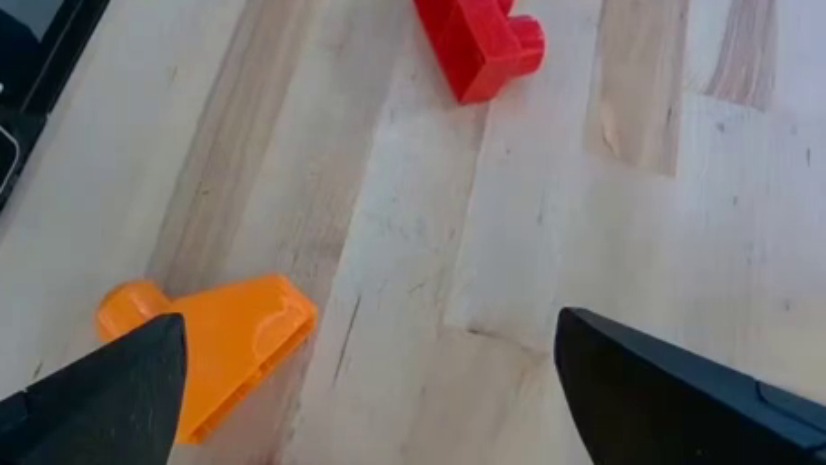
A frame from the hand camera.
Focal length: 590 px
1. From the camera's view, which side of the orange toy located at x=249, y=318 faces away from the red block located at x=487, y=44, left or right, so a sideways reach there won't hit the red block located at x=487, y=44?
left
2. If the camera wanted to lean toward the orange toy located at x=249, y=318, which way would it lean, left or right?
left
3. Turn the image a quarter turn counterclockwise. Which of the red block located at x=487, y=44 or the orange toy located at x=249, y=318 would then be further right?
the orange toy
